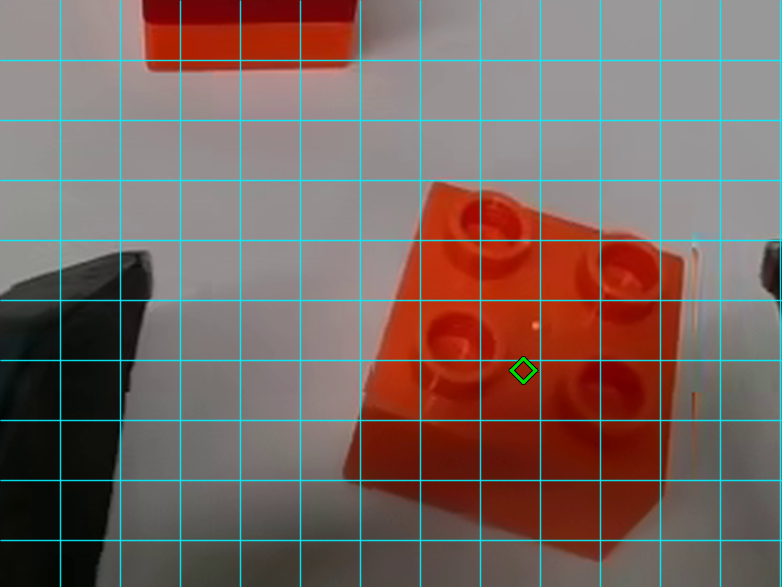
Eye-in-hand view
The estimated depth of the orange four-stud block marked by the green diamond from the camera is 0.10 m.
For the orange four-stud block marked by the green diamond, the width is 0.03 m.
